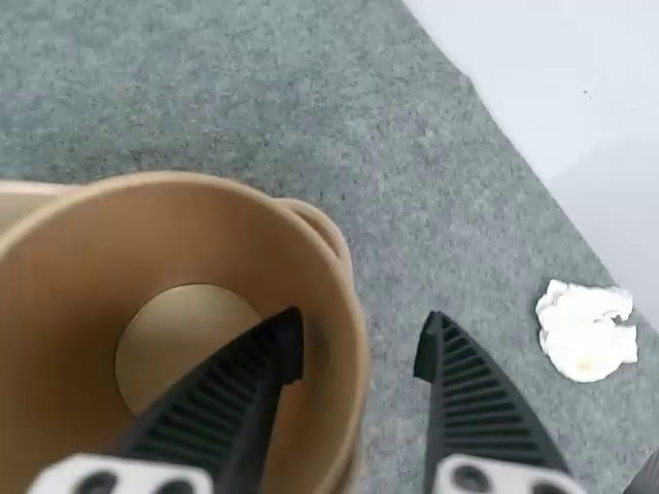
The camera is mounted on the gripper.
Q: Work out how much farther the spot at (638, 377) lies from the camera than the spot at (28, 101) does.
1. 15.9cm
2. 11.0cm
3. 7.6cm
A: 3. 7.6cm
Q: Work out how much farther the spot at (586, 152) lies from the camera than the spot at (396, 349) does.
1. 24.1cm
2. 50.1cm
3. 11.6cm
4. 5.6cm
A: 4. 5.6cm
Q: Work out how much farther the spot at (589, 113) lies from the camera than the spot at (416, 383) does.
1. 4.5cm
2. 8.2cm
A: 1. 4.5cm
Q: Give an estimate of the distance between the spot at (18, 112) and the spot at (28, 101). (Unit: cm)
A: 0.9cm
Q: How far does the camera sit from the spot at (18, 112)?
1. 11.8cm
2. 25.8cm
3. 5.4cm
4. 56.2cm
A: 2. 25.8cm
